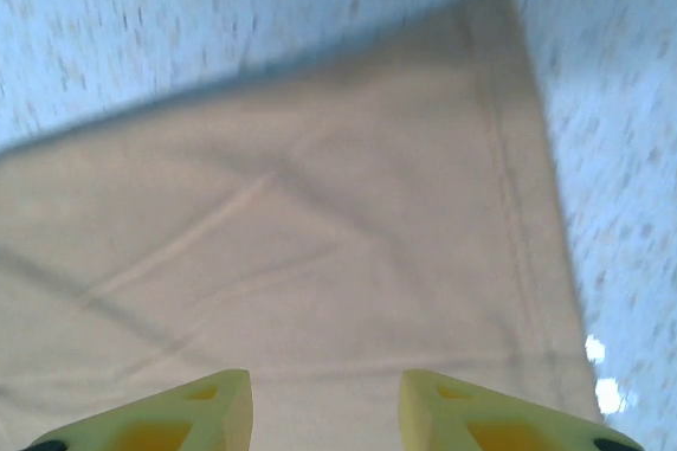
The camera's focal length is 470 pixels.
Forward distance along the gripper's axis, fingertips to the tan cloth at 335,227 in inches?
3.3 inches
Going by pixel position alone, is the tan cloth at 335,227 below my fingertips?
no
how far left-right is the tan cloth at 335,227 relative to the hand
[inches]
0.2 inches right
